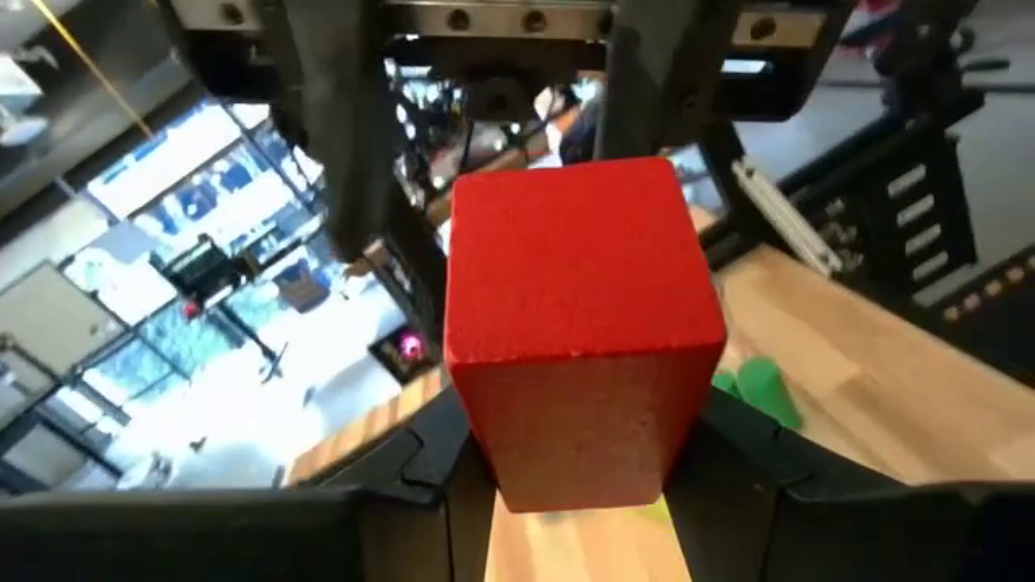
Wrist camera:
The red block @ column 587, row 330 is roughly 3.1 cm across.
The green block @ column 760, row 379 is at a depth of 37.6 cm.
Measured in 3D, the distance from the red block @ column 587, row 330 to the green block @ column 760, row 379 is 36.3 cm.
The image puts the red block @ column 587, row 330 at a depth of 5.8 cm.
